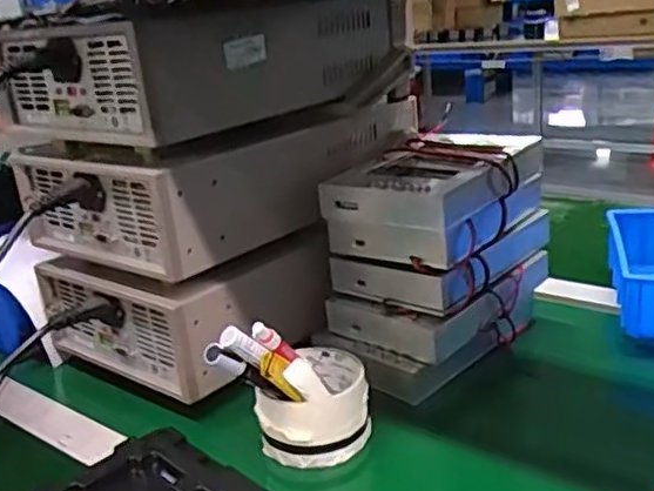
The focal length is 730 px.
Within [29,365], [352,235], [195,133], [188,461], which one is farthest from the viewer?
[29,365]

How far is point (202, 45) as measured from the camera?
0.56 m

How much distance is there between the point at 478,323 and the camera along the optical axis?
0.63m

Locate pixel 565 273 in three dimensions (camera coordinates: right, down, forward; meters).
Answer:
(0.332, 0.038, 1.012)

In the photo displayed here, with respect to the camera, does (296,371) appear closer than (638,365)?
Yes

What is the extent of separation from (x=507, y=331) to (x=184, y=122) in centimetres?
33.4

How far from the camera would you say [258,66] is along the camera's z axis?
604mm

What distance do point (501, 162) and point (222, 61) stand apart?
0.805 feet

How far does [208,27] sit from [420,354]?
308 millimetres

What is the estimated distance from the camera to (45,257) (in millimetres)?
706

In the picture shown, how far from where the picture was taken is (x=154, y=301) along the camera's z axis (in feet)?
1.93

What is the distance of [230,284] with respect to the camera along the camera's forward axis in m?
0.61

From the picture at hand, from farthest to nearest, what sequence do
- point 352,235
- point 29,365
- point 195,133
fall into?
point 29,365 → point 352,235 → point 195,133

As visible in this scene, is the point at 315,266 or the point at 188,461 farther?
the point at 315,266

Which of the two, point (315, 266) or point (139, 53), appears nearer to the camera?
point (139, 53)

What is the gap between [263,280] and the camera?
63.3cm

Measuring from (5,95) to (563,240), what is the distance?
0.72 metres

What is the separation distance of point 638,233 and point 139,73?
560 mm

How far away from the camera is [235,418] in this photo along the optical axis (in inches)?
24.27

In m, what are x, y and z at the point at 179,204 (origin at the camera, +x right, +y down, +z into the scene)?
(-0.111, -0.030, 0.552)

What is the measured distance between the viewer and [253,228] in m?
0.62

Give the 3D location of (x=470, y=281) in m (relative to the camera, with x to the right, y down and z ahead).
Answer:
(0.119, 0.030, 0.603)
